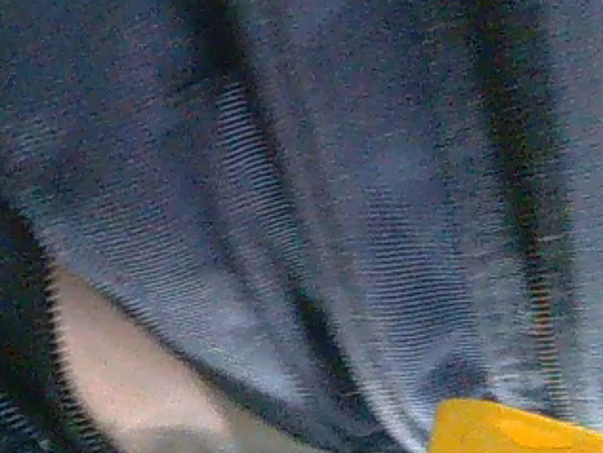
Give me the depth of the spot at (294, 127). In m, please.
Approximately 0.104 meters
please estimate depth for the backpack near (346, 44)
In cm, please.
Approximately 10.1 centimeters
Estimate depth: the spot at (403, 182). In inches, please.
Approximately 4.4 inches
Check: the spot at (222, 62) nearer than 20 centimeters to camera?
Yes
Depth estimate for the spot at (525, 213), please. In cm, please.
Approximately 11.5 centimeters
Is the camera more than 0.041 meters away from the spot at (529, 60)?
Yes
